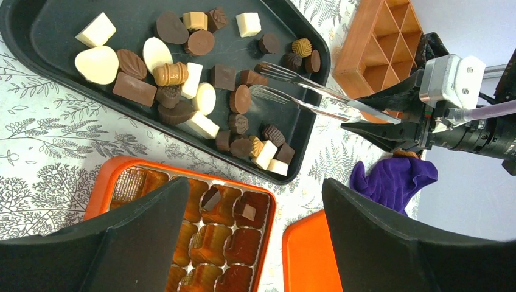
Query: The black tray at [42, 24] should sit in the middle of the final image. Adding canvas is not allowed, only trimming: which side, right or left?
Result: right
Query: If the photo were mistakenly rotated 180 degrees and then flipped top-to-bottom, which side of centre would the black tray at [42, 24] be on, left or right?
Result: right
